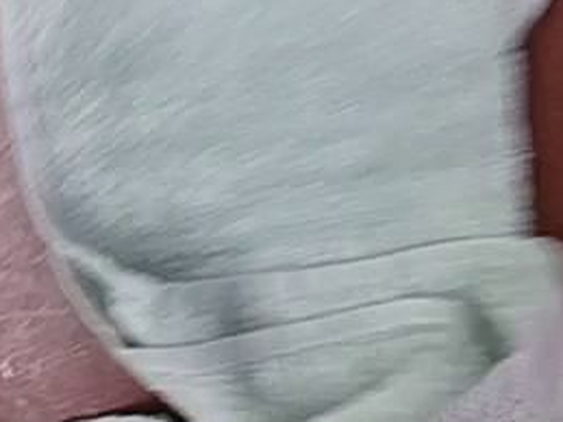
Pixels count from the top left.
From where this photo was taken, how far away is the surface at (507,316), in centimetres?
19.7
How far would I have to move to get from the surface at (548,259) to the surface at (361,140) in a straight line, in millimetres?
62
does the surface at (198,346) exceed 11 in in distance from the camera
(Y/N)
N
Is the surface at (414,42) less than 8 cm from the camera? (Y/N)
N
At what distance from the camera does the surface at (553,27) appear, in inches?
7.5
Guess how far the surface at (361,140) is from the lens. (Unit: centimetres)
19.3
